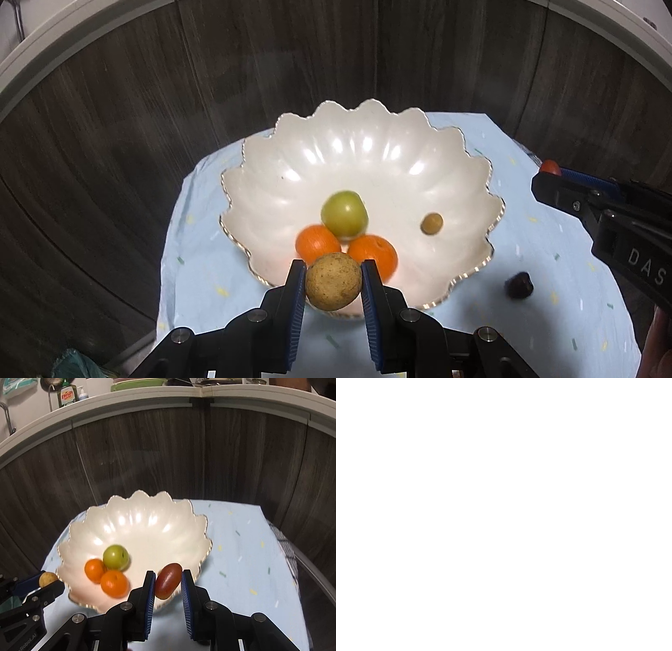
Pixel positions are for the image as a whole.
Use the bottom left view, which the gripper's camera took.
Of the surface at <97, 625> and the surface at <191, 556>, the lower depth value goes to the surface at <97, 625>.
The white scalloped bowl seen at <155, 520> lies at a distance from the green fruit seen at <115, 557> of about 13.4 centimetres.
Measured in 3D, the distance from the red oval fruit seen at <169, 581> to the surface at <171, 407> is 53.1 centimetres.
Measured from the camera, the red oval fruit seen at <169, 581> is 10.6 centimetres away.
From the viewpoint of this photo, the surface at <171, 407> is 45.0 centimetres away.
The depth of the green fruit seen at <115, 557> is 25.8 centimetres.
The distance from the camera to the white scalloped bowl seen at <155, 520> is 36.2 centimetres.
